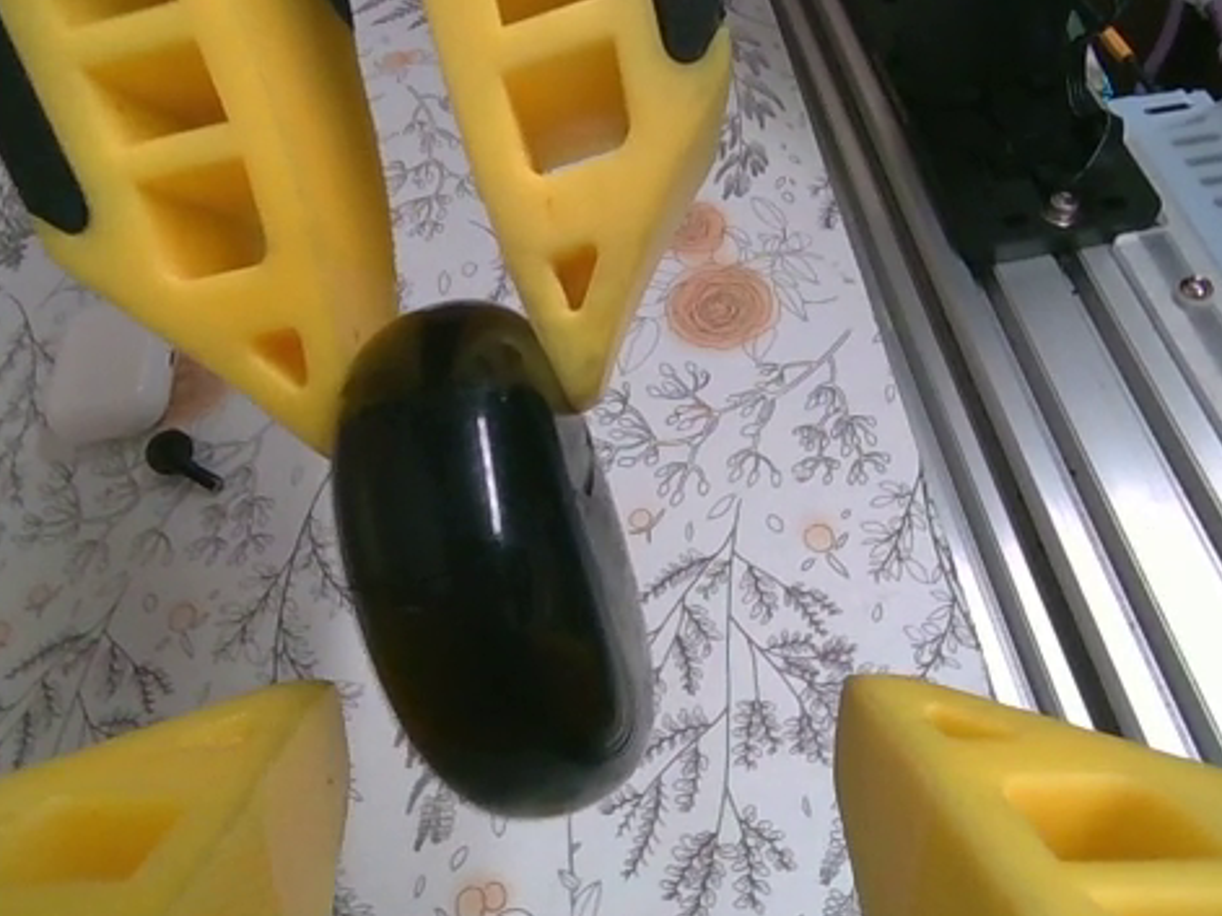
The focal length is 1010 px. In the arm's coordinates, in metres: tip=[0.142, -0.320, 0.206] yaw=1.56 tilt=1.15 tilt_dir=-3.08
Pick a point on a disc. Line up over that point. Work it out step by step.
Disc: pixel (489, 561)
Where the gripper would land: (591, 724)
Gap right in the picture: about -0.005 m
Gap up in the picture: about 0.006 m
Picture right, in the arm's axes = (cos(yaw), sin(yaw)) = (cos(1.56), sin(1.56)) = (0.011, 1.000)
Picture up, in the arm's axes = (-sin(yaw), cos(yaw)) = (-1.000, 0.011)
Move = gap right * picture right + gap up * picture up = -0.005 * (0.011, 1.000) + 0.006 * (-1.000, 0.011) = (-0.006, -0.005) m
New position = tip + move = (0.142, -0.320) + (-0.006, -0.005) = (0.136, -0.325) m
Length of the move = sqrt((-0.006)^2 + (-0.005)^2) = 0.008 m
Lined up to begin with (within 0.02 m)? 0.008 < 0.02, so yes
